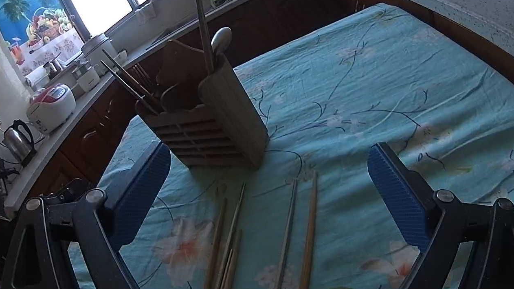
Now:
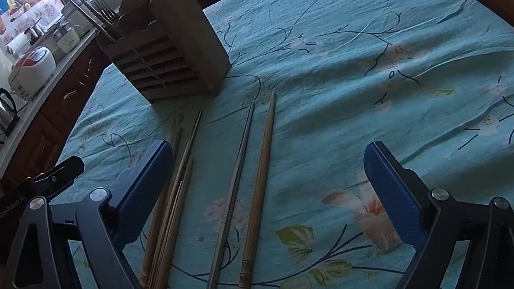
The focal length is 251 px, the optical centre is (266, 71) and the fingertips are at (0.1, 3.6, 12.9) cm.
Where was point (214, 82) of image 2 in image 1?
[256, 157]
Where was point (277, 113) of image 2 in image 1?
[319, 191]
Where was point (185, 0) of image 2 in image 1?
[228, 82]
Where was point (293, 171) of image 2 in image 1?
[336, 244]
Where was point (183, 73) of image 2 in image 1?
[227, 149]
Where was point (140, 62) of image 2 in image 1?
[183, 135]
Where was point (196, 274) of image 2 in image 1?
out of view
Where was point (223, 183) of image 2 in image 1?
[272, 253]
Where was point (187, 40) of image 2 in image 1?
[231, 120]
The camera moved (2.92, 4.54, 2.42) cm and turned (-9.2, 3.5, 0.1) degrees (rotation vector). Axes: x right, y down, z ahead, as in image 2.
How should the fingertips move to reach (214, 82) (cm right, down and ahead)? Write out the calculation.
In image 1: (256, 157)
Lens distortion: too large to triangulate
Estimated depth ≈ 28.9 cm
Right of the camera = (x − centre x) × depth ÷ focal length = (214 − 266) × 28.9 ÷ 251 = -6.0 cm
Down from the camera = (y − centre y) × depth ÷ focal length = (82 − 71) × 28.9 ÷ 251 = 1.3 cm
Offset = (right, down, depth) − fingertips = (-6.0, 1.3, 28.9) − (0.1, 3.6, 12.9) = (-6.1, -2.3, 16.0) cm
If I closed now, would that point be between the fingertips? no
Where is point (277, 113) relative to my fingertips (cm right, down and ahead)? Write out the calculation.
In image 1: (319, 191)
Lens distortion: too large to triangulate
Estimated depth ≈ 22.7 cm
Right of the camera = (x − centre x) × depth ÷ focal length = (277 − 266) × 22.7 ÷ 251 = 1.0 cm
Down from the camera = (y − centre y) × depth ÷ focal length = (113 − 71) × 22.7 ÷ 251 = 3.8 cm
Offset = (right, down, depth) − fingertips = (1.0, 3.8, 22.7) − (0.1, 3.6, 12.9) = (0.9, 0.2, 9.8) cm
If I closed now, would that point be between the fingertips? no
